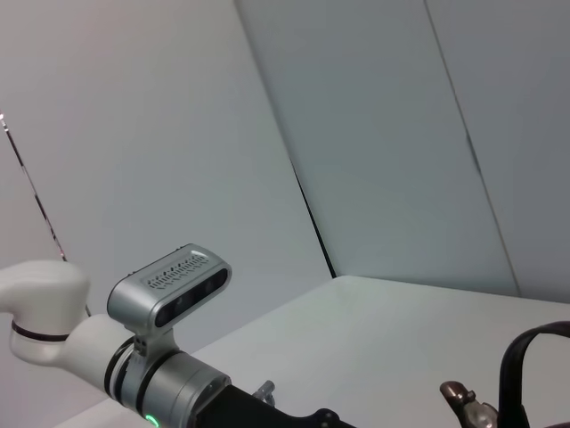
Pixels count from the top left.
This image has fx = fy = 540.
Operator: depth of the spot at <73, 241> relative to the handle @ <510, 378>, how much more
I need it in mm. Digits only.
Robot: 545
